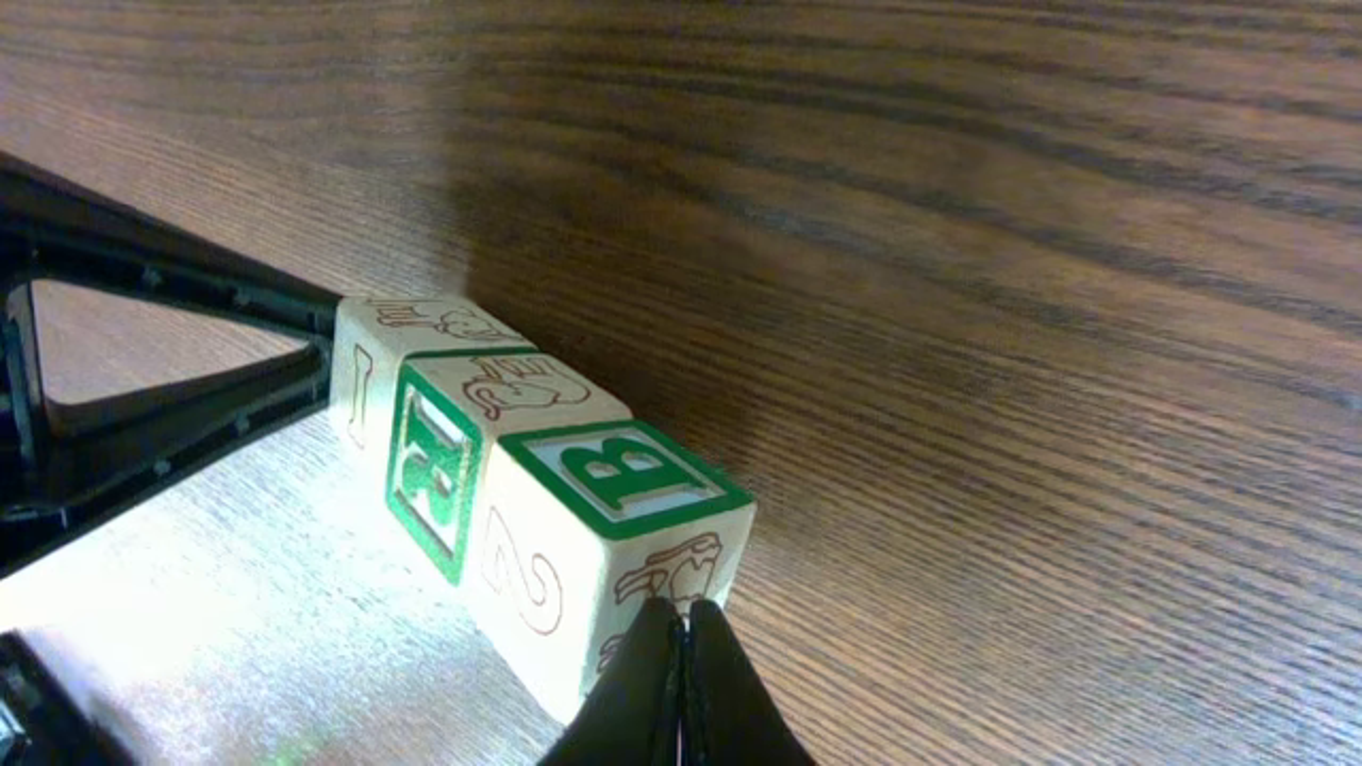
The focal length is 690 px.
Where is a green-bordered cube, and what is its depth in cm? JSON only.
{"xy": [611, 522], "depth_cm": 9.0}
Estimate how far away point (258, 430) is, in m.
0.141
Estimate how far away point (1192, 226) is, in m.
0.089
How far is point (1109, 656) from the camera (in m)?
0.101
